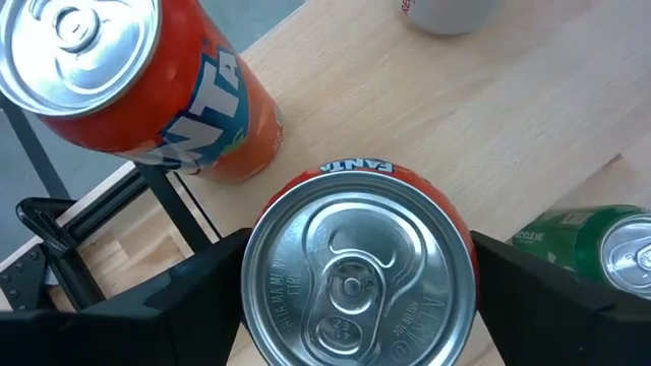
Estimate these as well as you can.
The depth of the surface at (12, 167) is 130.8 centimeters.
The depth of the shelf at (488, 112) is 19.7 centimeters.
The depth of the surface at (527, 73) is 19.7 centimeters.
